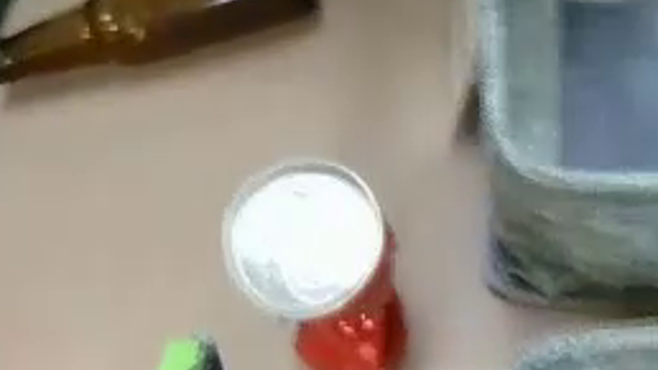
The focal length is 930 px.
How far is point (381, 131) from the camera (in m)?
0.448
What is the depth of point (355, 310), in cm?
31.3
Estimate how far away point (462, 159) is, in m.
0.427
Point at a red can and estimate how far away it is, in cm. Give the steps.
Location: (304, 225)
Endpoints: (261, 306), (393, 240)
Apparent span = √((393 − 261)² + (306 − 240)²) = 148 px
True span ≈ 4.7 cm
Depth = focal length × true span / apparent span = 930 × 4.7 / 148 = 29.5 cm
